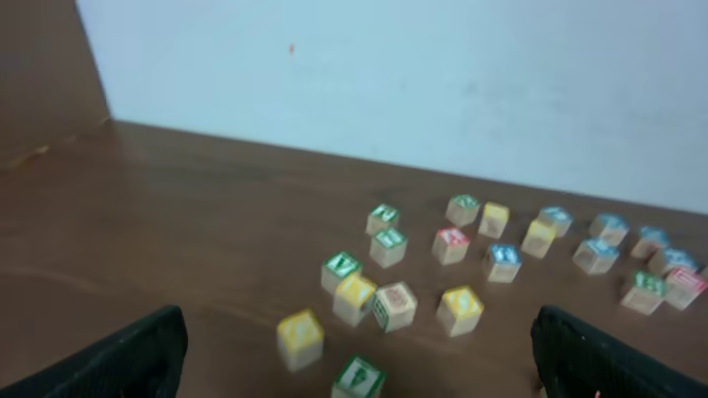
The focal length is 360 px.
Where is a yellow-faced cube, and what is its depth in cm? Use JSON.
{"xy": [301, 335], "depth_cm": 30.1}
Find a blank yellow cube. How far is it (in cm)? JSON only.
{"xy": [495, 215], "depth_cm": 47.0}
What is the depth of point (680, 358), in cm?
35.2
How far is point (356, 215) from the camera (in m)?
0.493
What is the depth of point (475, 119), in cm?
55.9
